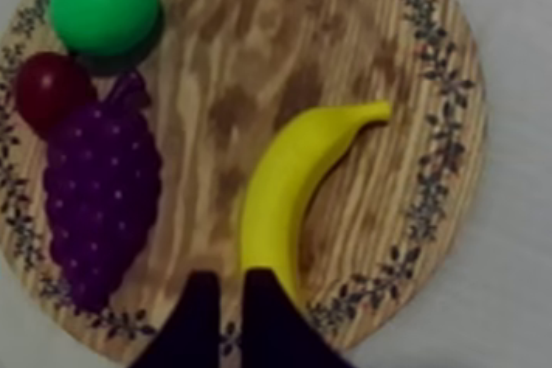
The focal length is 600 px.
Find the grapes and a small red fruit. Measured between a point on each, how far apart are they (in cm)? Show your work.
Grapes: pixel (101, 193), depth ≈ 32.9 cm
Small red fruit: pixel (51, 89), depth ≈ 36.2 cm
Gap in the image plane ≈ 7.5 cm
Depth gap = 36.2 - 32.9 = 3.3 cm
Straight-line distance = sqrt(gap in the image plane^2 + depth gap^2) = sqrt(7.5^2 + 3.3^2) = 8.2 cm
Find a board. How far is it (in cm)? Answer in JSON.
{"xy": [431, 86], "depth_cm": 33.6}
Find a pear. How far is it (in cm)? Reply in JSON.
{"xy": [106, 5], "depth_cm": 35.5}
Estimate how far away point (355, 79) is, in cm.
35.8
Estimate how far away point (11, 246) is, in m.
0.382
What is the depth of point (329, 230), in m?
0.344
